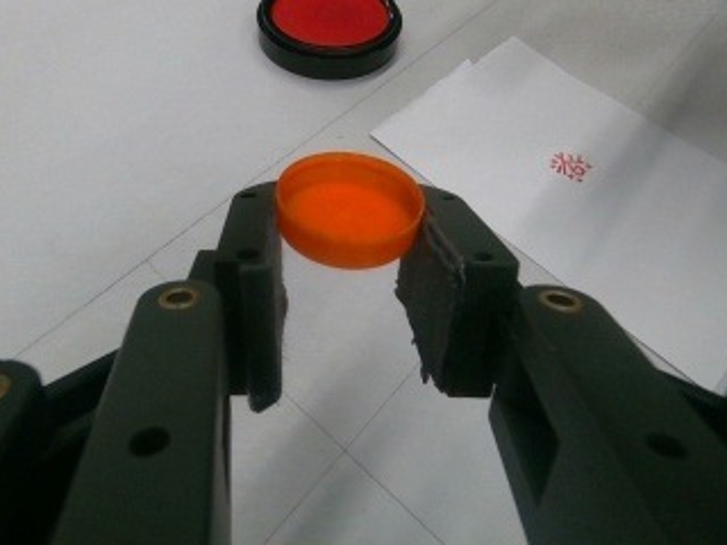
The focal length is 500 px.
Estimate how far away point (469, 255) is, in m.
0.077
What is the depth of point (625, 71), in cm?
23.9
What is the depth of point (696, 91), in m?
0.233
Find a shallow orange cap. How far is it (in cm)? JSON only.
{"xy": [351, 203], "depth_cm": 8.6}
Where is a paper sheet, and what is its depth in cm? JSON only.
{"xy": [648, 223], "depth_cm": 19.0}
